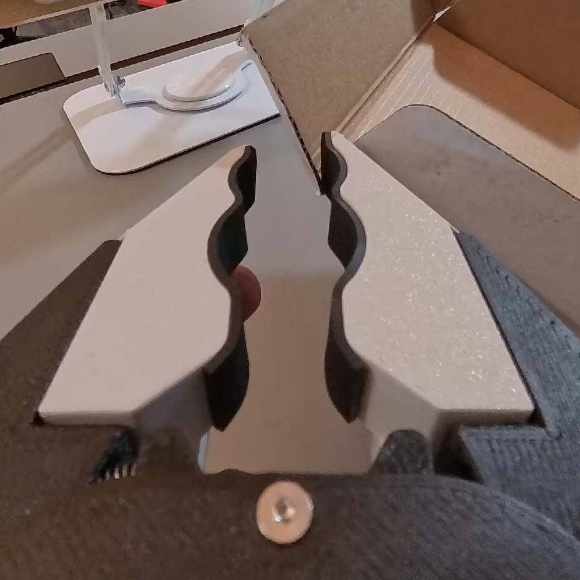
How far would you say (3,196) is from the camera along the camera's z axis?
33.1 cm

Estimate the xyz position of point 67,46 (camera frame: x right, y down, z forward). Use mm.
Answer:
(-270, -299, 521)

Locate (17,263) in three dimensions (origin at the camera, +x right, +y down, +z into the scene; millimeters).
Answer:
(-164, -20, 287)

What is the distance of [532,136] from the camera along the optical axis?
0.20 metres

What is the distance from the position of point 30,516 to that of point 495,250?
0.12m

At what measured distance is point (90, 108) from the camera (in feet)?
1.31

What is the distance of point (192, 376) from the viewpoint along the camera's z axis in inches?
2.84

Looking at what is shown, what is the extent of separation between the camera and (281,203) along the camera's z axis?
0.30m

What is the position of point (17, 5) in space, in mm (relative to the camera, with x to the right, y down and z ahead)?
(-148, -155, 228)

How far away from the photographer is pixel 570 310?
0.13 m

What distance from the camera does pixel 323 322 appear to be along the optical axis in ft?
0.78

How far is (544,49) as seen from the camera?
213 millimetres

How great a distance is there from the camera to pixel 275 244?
0.899 feet
